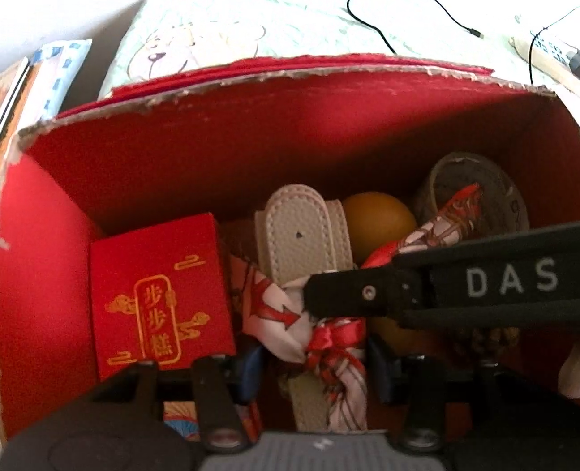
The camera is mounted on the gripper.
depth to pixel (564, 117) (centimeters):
14.2
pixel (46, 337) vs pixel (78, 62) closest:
pixel (46, 337)
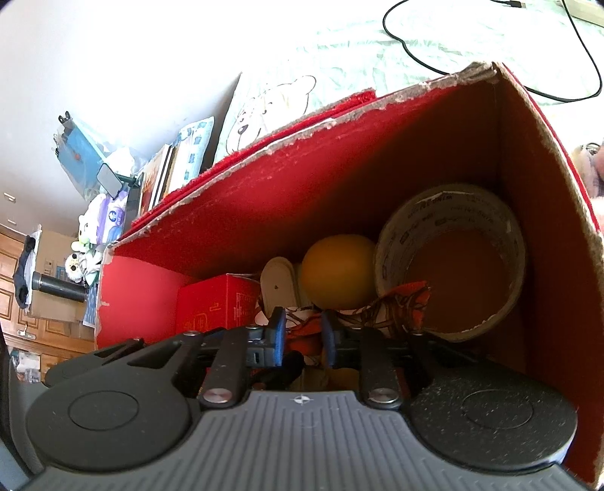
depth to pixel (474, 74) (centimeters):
7.3
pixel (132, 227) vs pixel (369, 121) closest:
pixel (369, 121)
